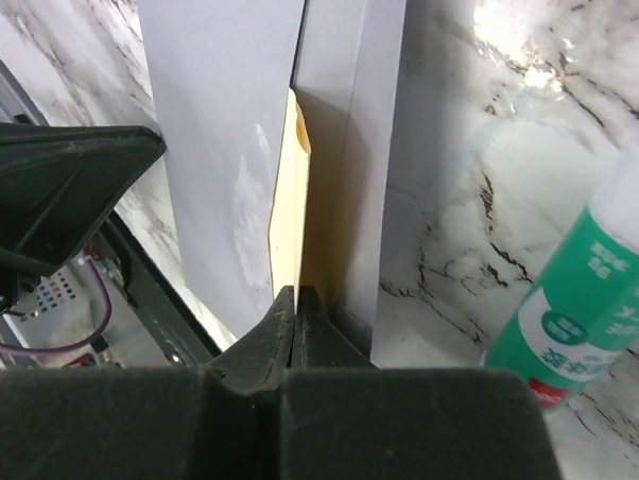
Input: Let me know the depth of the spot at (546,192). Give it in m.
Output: 0.086 m from the camera.
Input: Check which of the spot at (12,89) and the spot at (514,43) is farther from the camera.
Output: It would be the spot at (12,89).
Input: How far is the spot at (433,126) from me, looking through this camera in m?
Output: It's 0.097 m away.
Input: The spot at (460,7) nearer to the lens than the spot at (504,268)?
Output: yes
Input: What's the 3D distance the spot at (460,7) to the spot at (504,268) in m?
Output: About 0.059 m apart.
